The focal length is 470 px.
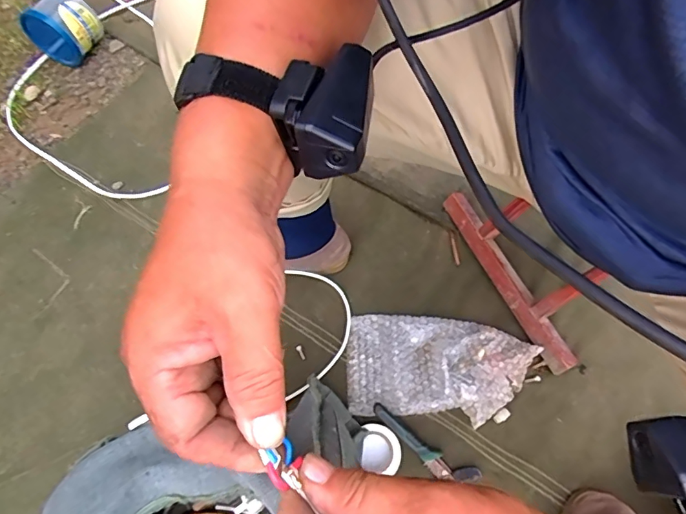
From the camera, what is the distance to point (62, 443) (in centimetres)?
67.7

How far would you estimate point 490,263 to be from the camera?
0.722 m

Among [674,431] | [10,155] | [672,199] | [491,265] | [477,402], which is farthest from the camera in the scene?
[10,155]

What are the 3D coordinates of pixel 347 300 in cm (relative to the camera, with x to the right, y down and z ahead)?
(0.7, 6.8, 73.3)

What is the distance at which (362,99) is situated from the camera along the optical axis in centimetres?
23.0

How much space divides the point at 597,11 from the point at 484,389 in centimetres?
52.2

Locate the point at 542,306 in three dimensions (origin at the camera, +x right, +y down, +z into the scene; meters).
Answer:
(0.280, 0.070, 0.664)

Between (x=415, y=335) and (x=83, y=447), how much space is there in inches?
19.82

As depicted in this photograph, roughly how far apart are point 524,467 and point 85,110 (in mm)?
1012

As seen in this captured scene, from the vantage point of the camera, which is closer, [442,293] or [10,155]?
[442,293]

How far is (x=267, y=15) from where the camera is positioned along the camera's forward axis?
241mm

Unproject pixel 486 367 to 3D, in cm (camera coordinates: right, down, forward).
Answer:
(19.6, 15.2, 64.7)

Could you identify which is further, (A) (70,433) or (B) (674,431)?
(A) (70,433)

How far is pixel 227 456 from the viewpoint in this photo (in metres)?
0.201

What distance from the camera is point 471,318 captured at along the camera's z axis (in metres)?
0.717

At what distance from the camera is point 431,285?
72.9 centimetres

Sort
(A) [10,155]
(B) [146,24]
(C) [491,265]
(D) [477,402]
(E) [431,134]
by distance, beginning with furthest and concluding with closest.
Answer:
(B) [146,24] → (A) [10,155] → (C) [491,265] → (D) [477,402] → (E) [431,134]

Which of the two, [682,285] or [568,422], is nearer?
[682,285]

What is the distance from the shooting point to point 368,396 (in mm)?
675

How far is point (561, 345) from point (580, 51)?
0.522 meters

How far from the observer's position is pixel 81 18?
94.9 centimetres

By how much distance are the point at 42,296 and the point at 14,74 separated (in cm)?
56.3

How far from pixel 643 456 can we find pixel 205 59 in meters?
0.267
